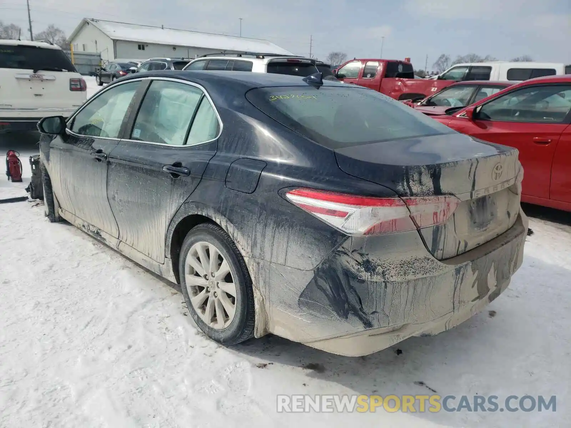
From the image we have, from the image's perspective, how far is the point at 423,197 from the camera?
204cm

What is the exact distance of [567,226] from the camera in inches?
196

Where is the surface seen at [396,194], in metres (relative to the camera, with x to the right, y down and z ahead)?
(0.49, -0.08, 1.99)

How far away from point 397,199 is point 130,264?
8.53ft

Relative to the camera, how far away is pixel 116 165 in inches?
132

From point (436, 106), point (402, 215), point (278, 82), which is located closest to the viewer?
point (402, 215)

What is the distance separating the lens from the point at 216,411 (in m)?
2.21

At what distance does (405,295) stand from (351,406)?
695mm

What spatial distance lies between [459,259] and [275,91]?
1.45 m

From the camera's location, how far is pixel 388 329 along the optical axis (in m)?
2.08

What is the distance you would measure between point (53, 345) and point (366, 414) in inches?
72.2

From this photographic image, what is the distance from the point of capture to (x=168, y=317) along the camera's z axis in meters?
3.02

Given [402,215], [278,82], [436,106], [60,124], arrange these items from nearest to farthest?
[402,215]
[278,82]
[60,124]
[436,106]

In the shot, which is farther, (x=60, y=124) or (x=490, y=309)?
(x=60, y=124)

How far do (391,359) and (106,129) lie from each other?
279cm

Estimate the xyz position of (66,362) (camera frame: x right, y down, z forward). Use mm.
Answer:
(-1222, 829, 2510)

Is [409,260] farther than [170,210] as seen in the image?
No

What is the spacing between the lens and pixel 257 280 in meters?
2.35

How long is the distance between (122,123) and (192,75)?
2.58 ft

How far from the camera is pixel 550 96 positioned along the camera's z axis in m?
4.85

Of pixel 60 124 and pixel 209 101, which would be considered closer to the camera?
pixel 209 101

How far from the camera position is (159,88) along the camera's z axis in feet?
10.6

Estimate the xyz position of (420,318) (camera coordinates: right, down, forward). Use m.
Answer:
(0.64, 0.49, 2.11)
